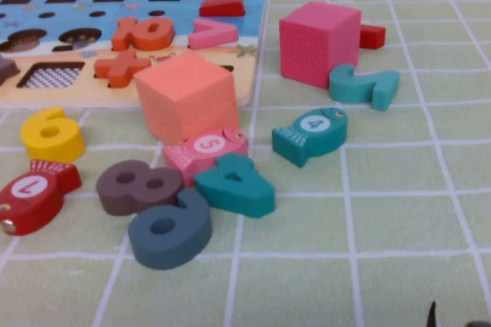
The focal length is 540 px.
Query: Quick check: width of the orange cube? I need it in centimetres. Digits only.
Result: 5.1
